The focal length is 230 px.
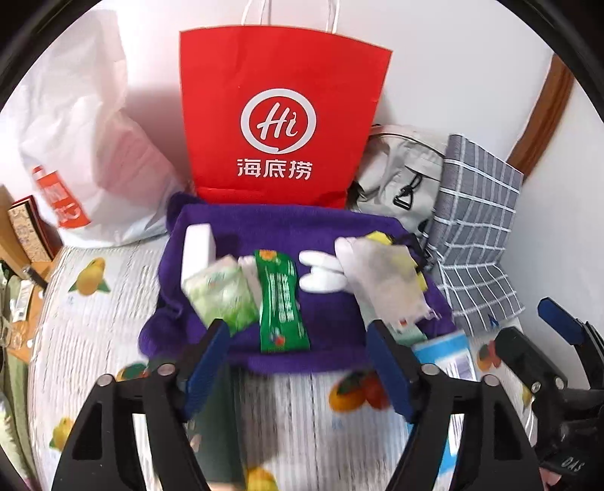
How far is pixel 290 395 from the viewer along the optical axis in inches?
8.49

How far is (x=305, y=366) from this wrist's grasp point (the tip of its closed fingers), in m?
0.100

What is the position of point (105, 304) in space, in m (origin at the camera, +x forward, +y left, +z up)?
(0.225, 0.254, -0.055)

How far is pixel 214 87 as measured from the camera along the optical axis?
18.3cm

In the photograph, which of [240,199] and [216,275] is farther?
[240,199]

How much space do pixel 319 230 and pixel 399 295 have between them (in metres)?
0.150

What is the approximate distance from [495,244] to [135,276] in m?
0.627

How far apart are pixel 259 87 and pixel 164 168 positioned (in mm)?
164

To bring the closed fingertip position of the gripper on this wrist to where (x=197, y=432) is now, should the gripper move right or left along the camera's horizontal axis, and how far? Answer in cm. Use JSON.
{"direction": "left", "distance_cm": 7.7}

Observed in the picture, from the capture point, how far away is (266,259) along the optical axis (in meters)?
0.282

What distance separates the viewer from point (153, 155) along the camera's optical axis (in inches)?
9.15

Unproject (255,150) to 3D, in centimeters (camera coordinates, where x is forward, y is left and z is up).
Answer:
(25.6, 5.2, 13.6)

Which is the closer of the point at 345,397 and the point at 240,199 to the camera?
the point at 345,397

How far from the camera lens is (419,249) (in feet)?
0.988

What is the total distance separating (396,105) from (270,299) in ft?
1.237

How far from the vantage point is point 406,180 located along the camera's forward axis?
31.4 centimetres

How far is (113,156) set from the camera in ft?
0.554

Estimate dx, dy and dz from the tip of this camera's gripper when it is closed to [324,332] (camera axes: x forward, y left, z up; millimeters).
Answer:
(126, -30, -45)

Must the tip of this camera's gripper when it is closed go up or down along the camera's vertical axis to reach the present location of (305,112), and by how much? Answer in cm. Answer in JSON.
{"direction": "up", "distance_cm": 20.2}

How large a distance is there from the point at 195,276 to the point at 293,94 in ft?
0.691

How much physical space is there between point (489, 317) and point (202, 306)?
1.367 ft

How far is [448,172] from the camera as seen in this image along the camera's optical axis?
254 mm

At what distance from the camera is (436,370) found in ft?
0.224

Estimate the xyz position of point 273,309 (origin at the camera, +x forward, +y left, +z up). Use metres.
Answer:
(0.252, 0.027, -0.052)

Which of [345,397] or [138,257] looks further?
[138,257]

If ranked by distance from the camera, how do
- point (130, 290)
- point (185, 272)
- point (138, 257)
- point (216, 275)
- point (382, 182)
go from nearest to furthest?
1. point (216, 275)
2. point (185, 272)
3. point (130, 290)
4. point (138, 257)
5. point (382, 182)

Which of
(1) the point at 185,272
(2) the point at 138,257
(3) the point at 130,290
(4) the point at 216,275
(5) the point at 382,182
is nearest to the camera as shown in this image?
(4) the point at 216,275
